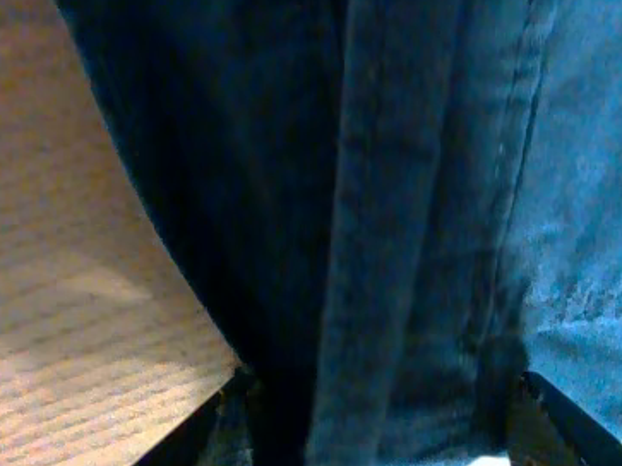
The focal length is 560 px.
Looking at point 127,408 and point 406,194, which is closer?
point 406,194

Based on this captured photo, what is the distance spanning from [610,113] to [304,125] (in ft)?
0.169

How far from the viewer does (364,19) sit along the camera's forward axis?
0.258 ft

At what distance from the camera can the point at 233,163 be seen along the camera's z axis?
0.088 meters

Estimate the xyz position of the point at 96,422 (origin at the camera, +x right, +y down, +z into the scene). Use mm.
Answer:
(-39, 35, 112)

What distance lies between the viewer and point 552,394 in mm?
82

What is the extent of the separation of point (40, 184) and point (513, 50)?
0.251 feet

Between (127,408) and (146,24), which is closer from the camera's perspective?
(146,24)

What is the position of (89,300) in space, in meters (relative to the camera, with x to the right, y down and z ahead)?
(-0.037, 0.011, 0.101)

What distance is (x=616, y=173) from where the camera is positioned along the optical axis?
90 mm

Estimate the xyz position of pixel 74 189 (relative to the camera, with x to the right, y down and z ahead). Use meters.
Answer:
(-0.037, -0.007, 0.093)

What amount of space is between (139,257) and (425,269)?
0.158 ft

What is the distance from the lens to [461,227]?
8.9 centimetres

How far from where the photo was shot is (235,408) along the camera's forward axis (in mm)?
84

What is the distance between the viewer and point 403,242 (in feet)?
0.289

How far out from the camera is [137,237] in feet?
0.319

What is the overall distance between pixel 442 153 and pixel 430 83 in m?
0.011

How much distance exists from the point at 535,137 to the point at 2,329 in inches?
3.74

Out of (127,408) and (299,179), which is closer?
(299,179)

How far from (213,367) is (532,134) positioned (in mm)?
71

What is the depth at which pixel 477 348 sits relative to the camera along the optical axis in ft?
0.309
